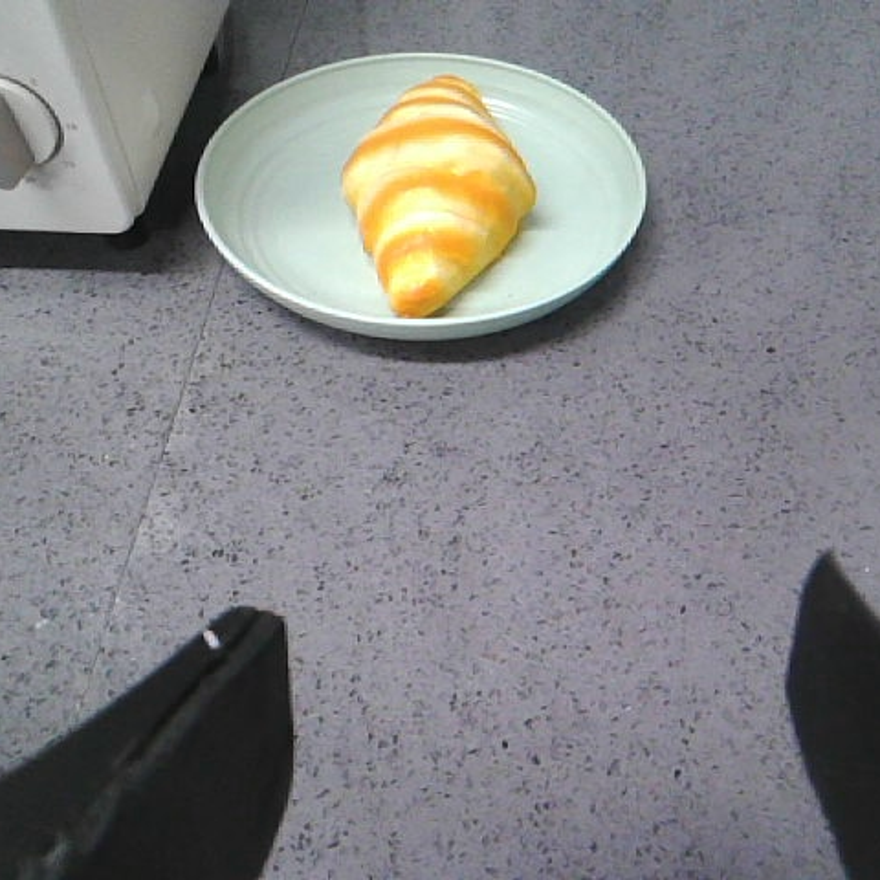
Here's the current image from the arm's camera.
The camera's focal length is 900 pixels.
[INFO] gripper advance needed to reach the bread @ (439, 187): 11.0 in
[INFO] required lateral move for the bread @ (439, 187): Left
